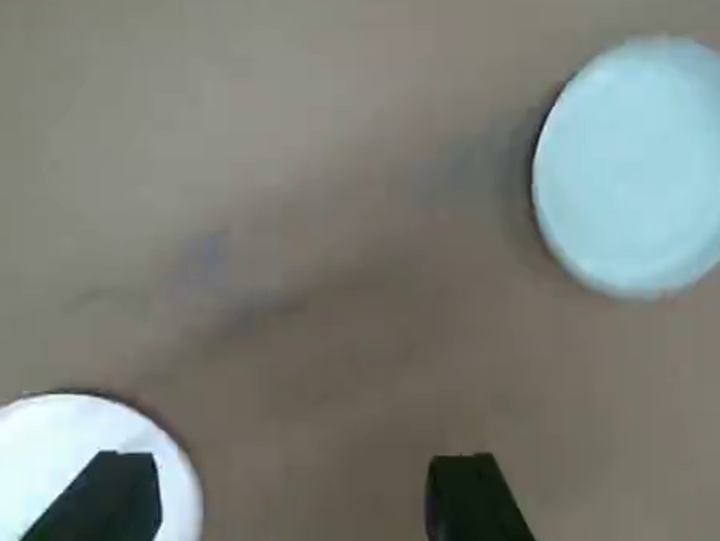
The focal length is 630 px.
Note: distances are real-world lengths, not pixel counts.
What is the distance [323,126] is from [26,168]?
207mm

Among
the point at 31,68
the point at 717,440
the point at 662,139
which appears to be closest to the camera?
the point at 31,68

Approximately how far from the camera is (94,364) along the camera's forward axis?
44.5 cm

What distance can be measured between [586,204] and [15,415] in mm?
447

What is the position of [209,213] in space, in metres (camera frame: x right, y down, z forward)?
(-0.108, -0.040, 0.442)

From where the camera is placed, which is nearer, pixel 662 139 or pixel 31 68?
pixel 31 68

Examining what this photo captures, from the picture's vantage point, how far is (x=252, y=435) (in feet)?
1.541

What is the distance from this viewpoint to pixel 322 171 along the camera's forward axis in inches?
17.74

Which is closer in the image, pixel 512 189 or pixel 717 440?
pixel 512 189

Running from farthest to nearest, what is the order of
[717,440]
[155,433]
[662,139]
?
[717,440] > [662,139] > [155,433]

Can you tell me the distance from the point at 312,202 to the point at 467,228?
0.388 feet

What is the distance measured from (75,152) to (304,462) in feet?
0.924

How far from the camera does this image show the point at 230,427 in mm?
466

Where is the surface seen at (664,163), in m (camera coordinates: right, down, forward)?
(0.233, -0.082, 0.485)

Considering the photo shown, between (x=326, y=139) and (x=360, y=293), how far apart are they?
0.378 feet

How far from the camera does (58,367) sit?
44.1 cm

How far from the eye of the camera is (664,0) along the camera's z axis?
0.472 metres

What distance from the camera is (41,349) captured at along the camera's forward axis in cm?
43.7

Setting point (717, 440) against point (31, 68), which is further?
point (717, 440)

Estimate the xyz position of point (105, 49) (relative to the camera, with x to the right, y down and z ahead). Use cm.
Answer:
(-17.3, -15.0, 41.6)

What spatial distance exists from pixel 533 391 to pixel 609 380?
0.064 metres

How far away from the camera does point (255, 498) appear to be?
477 millimetres

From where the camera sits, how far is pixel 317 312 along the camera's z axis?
18.30 inches
